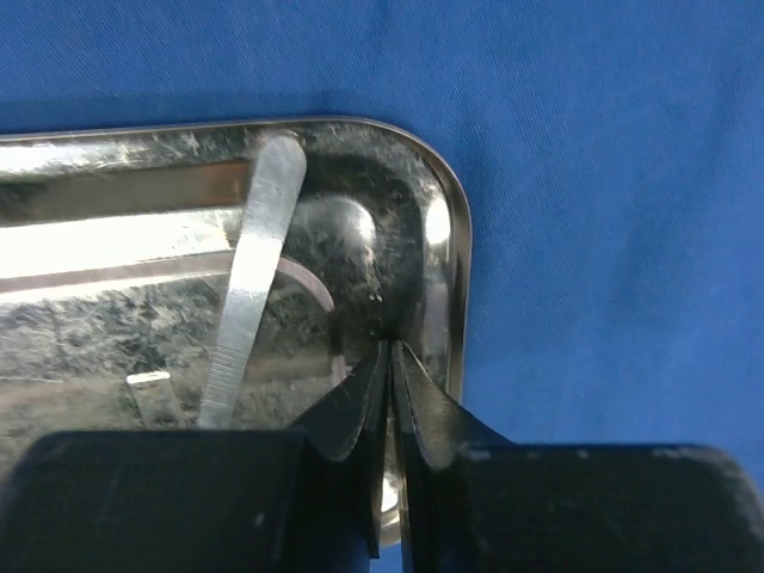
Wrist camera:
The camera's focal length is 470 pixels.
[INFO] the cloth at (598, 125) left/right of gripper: right
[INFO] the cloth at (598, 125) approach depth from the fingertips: 3 cm
